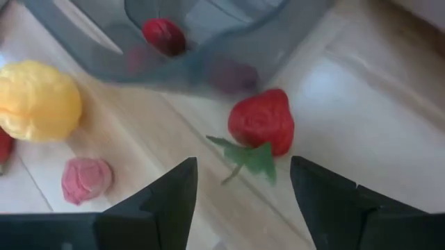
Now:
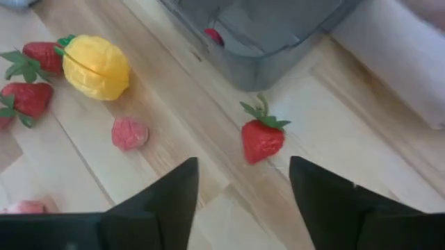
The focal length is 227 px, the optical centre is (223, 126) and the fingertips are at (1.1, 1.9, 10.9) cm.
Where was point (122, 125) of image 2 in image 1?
[68, 174]
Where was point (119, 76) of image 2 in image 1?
[55, 110]
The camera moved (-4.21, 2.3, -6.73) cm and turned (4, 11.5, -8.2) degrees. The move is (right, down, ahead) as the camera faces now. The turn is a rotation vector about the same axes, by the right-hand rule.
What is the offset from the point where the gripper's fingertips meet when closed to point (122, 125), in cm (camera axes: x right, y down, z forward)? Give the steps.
In image 1: (68, 174)
Lens distortion: small
Corrected for the turn = (68, 174) rotated by (-4, -11.5, 8.2) degrees = (-22, 170)
Shift in x = -22 - 122 = -144 px
Pixels from centre = -22 - 223 = -245 px
Depth = (focal length · move right - pixels from centre · move ahead) / shift = (227 · (-4.21) - (-245) · (-6.73)) / (-144) = (-955.67 - 1648.85) / (-144) = -2604.52 / (-144) = 18.1 cm
Right of the camera = (x - centre x) · depth / focal length = (122 - 223) · 18.1 / 227 = -8.1 cm
Down from the camera = (y - centre y) · depth / focal length = (125 - 126) · 18.1 / 227 = -0.1 cm
From the fingertips = (right, down, depth) - fingertips = (-8.1, -0.1, 18.1) - (1.1, 1.9, 10.9) = (-9.2, -2.0, 7.2) cm
Is that point where the fingertips would close? no
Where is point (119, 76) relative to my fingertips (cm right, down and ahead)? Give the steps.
In image 1: (55, 110)
Lens distortion: small
Corrected for the turn = (55, 110) rotated by (-4, -11.5, 8.2) degrees = (-23, 92)
Shift in x = -23 - 119 = -142 px
Pixels from centre = -23 - 223 = -246 px
Depth = (focal length · move right - pixels from centre · move ahead) / shift = (227 · (-4.21) - (-246) · (-6.73)) / (-142) = (-955.67 - 1655.58) / (-142) = -2611.25 / (-142) = 18.4 cm
Right of the camera = (x - centre x) · depth / focal length = (119 - 223) · 18.4 / 227 = -8.4 cm
Down from the camera = (y - centre y) · depth / focal length = (76 - 126) · 18.4 / 227 = -4.1 cm
From the fingertips = (right, down, depth) - fingertips = (-8.4, -4.1, 18.4) - (1.1, 1.9, 10.9) = (-9.5, -6.0, 7.5) cm
Is that point where the fingertips would close? no
